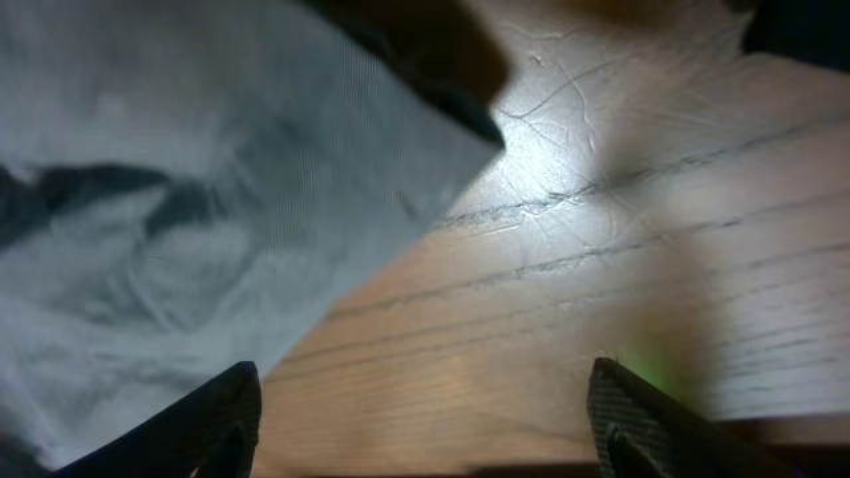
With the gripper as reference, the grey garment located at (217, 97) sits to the left.
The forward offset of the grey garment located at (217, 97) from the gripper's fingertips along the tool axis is 45 mm.
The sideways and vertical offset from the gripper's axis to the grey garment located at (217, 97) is 54 mm left and 58 mm up.
